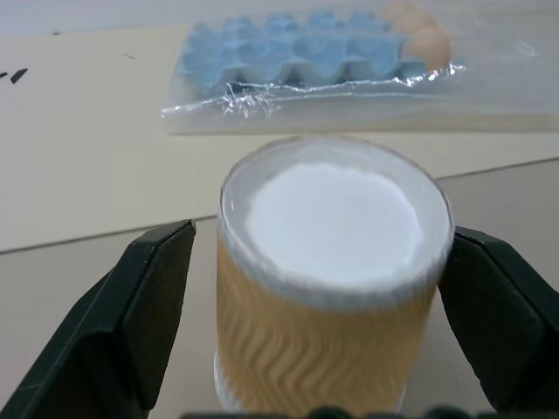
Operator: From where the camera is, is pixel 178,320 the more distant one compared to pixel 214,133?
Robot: no
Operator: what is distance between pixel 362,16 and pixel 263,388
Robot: Around 38.9 cm.
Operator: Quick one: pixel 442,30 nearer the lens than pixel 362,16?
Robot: yes
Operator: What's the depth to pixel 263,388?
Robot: 8.2 cm or so.
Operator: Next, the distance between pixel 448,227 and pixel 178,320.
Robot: Just about 6.8 cm.
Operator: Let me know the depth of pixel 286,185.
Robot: Looks like 8.5 cm.
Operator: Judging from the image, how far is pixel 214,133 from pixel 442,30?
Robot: Roughly 21.2 cm.
